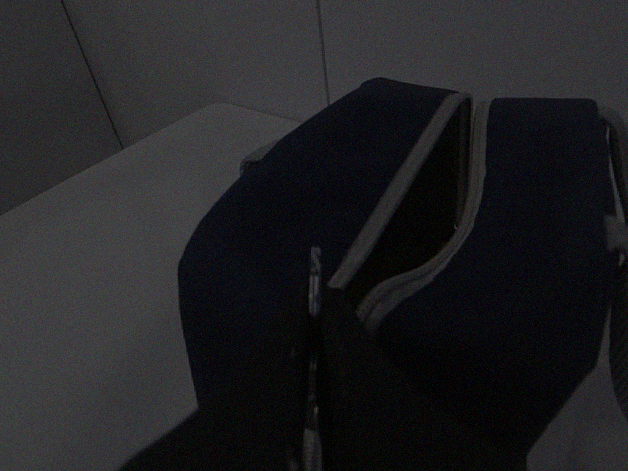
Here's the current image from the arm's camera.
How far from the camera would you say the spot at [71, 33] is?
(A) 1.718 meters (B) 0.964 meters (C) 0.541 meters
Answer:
B
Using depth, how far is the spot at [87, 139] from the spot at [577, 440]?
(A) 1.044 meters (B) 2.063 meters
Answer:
A
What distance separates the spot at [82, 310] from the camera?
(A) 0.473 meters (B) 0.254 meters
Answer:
A
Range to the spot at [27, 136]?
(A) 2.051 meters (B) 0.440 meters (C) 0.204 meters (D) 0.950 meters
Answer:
D
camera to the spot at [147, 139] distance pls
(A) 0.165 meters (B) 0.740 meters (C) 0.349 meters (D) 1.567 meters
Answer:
B
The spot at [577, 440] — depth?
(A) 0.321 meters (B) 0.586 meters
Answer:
A
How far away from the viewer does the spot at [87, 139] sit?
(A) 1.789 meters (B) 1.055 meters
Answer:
B
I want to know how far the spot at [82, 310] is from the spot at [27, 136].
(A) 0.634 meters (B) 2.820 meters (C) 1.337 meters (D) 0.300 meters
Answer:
A
